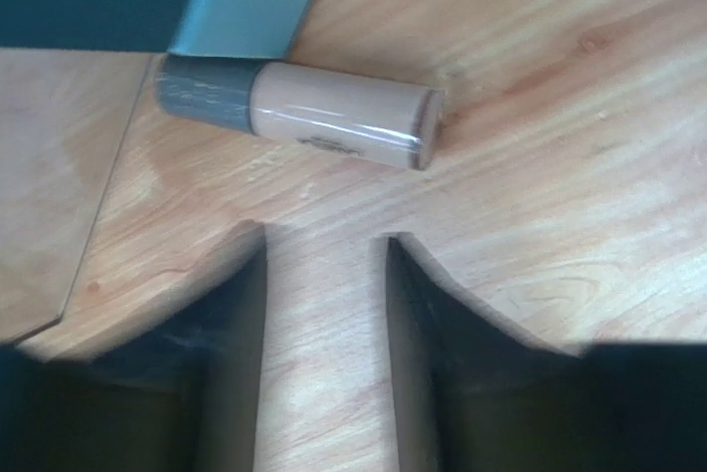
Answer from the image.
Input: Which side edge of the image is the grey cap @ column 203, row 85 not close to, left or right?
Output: right
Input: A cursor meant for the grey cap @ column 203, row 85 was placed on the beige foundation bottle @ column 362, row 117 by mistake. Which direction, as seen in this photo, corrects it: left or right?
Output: left
